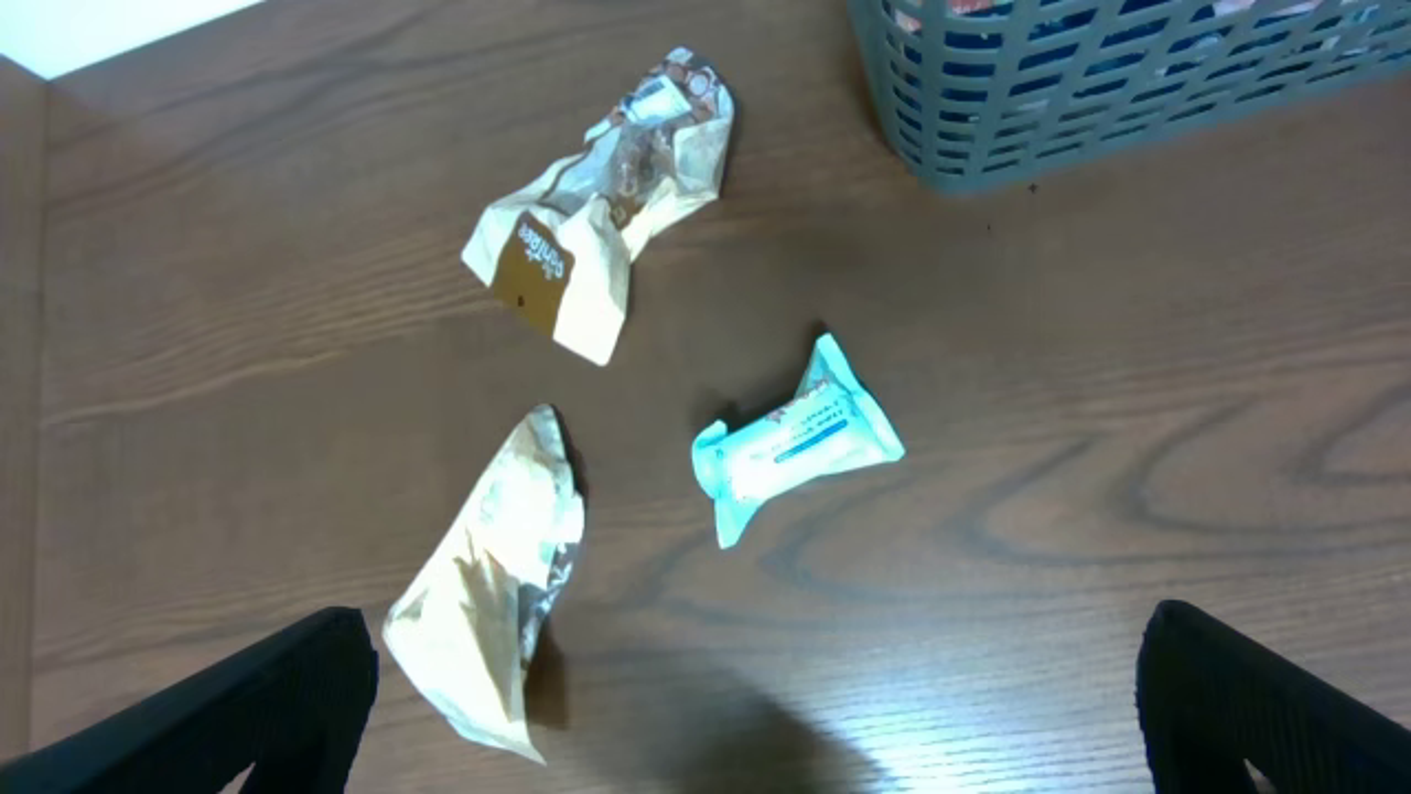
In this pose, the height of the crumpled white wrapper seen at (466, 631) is 61 mm.
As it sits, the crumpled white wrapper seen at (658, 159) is 54 mm tall.
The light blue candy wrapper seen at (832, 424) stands 49 mm high.
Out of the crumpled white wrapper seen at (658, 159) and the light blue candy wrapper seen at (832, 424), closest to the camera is the light blue candy wrapper.
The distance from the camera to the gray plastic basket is 331 mm.
